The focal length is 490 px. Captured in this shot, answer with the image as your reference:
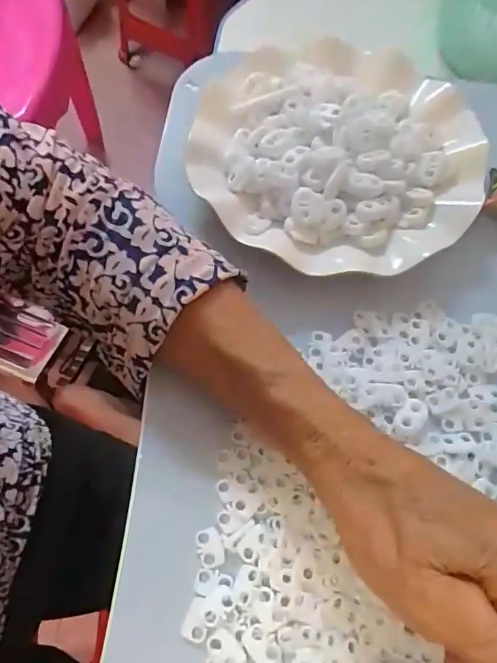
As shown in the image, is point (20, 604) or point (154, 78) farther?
point (154, 78)

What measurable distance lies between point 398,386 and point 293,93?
8.34 inches

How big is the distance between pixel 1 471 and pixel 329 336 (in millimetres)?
263

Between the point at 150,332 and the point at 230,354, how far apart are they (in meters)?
0.04

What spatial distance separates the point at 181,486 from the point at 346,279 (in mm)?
145

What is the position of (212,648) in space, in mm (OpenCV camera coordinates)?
(-16, 144, 213)

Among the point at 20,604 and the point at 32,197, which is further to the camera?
the point at 20,604

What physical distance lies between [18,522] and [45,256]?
222 millimetres

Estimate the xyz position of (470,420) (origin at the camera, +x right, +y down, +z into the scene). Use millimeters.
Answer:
(122, 49, 269)

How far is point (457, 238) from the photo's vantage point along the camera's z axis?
0.30 metres

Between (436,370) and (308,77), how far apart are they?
221 mm

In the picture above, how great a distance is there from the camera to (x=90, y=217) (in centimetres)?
25.4

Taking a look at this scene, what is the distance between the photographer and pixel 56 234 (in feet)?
0.83

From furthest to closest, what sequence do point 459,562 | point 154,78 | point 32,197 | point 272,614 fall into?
point 154,78
point 32,197
point 272,614
point 459,562

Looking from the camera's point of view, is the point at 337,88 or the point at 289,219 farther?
the point at 337,88

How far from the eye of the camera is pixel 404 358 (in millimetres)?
282

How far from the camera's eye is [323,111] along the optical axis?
331mm

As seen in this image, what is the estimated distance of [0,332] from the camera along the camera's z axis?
85.6 centimetres

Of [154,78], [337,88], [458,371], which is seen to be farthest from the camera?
[154,78]

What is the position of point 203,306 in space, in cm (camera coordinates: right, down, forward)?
(-2.2, -1.2, 23.6)

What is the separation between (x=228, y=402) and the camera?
24.8 centimetres

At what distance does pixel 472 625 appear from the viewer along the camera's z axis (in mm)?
157

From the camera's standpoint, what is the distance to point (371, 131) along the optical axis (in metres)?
0.33
